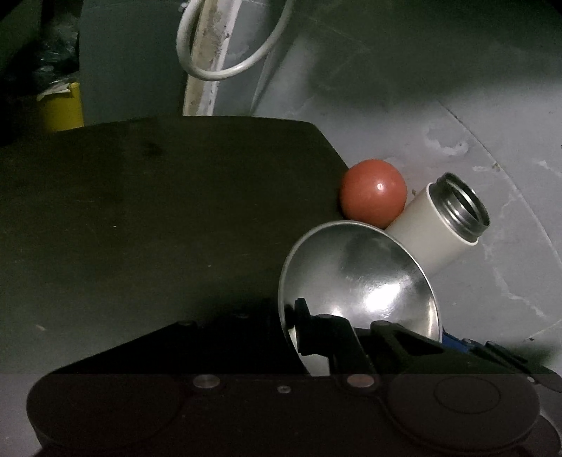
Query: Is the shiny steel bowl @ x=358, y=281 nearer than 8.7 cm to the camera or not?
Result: Nope.
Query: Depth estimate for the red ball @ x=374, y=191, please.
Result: 22.4 cm.
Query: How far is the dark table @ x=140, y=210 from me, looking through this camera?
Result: 19.3 cm.
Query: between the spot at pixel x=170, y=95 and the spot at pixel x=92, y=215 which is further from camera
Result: The spot at pixel x=170, y=95.
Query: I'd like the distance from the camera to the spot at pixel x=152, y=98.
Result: 72.2 cm.
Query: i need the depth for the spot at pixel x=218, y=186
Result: 23.4 cm.
